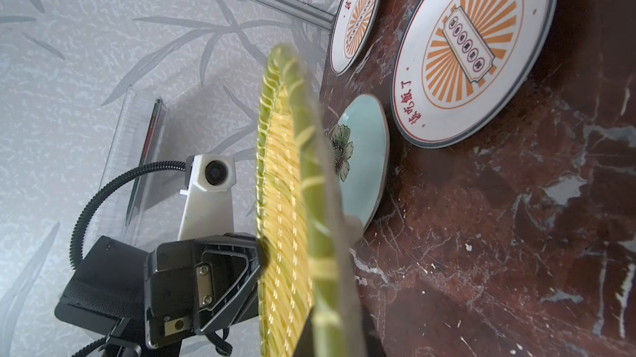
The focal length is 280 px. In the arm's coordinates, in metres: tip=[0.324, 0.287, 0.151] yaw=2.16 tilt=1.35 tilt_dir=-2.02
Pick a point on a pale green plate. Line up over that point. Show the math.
Pale green plate: at (361, 155)
Going straight down, the gripper lands at: (591, 326)
Gap right in the image ≈ -0.201 m
Gap up in the image ≈ 0.202 m
Image right, in the arm's axes = (cos(yaw), sin(yaw)) = (cos(2.16), sin(2.16)) = (-0.556, 0.831)
Image up, in the arm's axes = (-sin(yaw), cos(yaw)) = (-0.831, -0.556)
Move = gap right × image right + gap up × image up = -0.201 × (-0.556, 0.831) + 0.202 × (-0.831, -0.556) = (-0.056, -0.279) m
Target = tip + move = (0.324, 0.287) + (-0.056, -0.279) = (0.268, 0.008) m
Distance to move = √((-0.056)² + (-0.279)²) = 0.285 m
Lined up before moving (within 0.02 m)? 0.285 ≥ 0.02, so no
